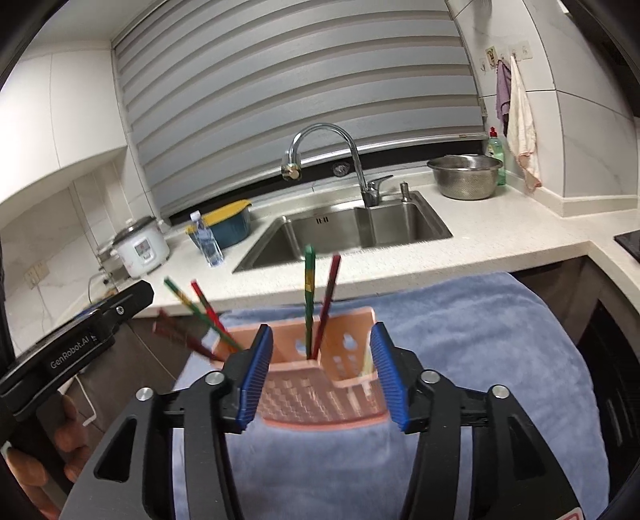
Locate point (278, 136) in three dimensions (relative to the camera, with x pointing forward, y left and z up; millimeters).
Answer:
(915, 180, 549)

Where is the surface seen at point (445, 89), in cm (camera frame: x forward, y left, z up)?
(69.9, -49.0, 71.4)

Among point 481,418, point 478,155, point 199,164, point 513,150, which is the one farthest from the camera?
point 199,164

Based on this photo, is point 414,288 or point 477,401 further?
point 414,288

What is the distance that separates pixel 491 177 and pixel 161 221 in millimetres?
1563

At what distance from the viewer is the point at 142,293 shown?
13.5cm

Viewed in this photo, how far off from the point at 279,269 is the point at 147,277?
0.717 metres

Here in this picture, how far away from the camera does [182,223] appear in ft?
4.081

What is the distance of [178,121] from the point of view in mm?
893

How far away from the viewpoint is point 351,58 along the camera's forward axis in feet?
2.292

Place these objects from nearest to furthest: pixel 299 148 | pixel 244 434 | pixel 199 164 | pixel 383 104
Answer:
1. pixel 244 434
2. pixel 383 104
3. pixel 299 148
4. pixel 199 164

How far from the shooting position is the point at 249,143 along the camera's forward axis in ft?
3.088

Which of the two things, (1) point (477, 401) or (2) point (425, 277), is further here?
(2) point (425, 277)

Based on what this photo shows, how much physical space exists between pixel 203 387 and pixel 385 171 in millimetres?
1012

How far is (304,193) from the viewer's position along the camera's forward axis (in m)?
0.995

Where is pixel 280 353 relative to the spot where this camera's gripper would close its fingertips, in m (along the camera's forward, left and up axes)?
(0.164, 0.052, -0.068)

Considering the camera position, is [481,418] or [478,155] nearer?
[481,418]

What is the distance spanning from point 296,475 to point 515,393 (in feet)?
0.971

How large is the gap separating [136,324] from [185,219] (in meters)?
0.690

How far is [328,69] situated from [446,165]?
589 mm

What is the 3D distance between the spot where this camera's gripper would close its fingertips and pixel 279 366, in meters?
0.112

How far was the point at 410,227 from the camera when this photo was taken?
0.834 meters

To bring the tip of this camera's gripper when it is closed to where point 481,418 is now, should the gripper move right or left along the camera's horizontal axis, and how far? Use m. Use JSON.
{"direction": "right", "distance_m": 0.055}

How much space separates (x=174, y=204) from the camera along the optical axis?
1.137m

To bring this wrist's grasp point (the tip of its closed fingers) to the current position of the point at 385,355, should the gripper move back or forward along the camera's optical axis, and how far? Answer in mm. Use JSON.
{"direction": "back", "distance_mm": 31}

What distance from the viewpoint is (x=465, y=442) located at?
194 millimetres

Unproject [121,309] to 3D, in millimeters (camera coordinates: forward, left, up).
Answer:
(113, 121, -24)
